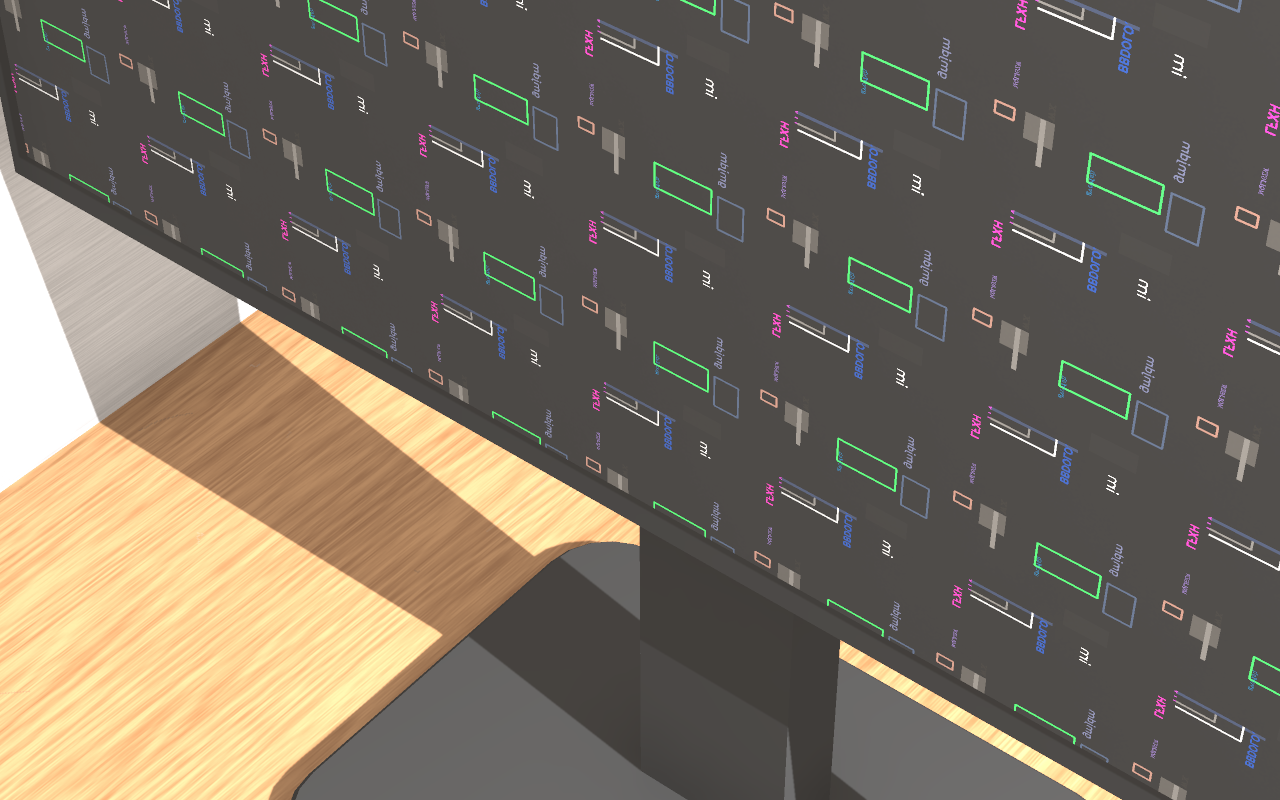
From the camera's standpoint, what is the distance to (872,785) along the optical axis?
2.796 ft

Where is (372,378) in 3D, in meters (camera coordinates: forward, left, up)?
(1.008, 0.099, 0.008)

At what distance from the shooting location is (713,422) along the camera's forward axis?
716 millimetres

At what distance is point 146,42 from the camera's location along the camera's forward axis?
0.792 m

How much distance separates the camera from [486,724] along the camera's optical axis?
871 mm

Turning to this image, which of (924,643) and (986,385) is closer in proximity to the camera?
(986,385)

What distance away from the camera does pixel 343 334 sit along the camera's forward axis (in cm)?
81.0

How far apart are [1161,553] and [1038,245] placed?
83 millimetres

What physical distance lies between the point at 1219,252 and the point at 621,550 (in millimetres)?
389

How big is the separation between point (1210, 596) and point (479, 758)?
0.994 ft

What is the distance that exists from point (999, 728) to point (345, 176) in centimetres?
23.7

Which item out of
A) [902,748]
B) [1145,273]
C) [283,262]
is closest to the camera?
[1145,273]

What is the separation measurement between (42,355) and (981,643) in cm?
39.9

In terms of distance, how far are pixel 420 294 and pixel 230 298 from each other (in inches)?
10.45

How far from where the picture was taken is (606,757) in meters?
0.861

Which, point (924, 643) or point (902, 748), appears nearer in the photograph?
point (924, 643)

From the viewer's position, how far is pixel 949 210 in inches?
24.21

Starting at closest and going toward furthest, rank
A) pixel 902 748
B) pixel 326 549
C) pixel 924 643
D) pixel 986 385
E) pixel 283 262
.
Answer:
pixel 986 385
pixel 924 643
pixel 283 262
pixel 902 748
pixel 326 549

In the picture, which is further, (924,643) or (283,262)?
(283,262)

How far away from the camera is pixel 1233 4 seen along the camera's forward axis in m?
0.532

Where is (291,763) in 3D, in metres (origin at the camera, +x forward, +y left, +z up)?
(0.873, 0.112, -0.117)

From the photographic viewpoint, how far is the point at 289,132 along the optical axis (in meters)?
0.769

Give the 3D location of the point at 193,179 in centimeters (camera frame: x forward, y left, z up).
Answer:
(81.6, 13.4, 6.6)
